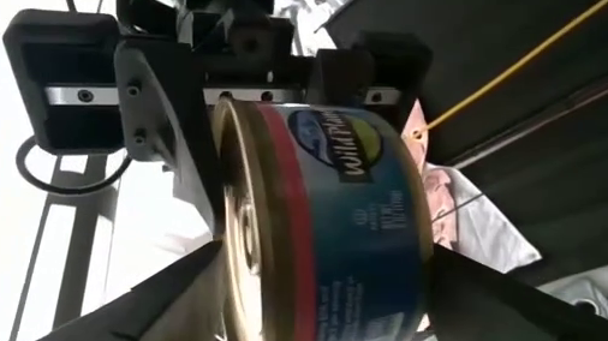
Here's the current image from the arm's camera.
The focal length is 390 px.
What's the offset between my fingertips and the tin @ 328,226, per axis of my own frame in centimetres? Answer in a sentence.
The fingertips will meet the tin @ 328,226 after a gripper-frame move of 0.2 cm left, 1.6 cm up and 1.5 cm back.
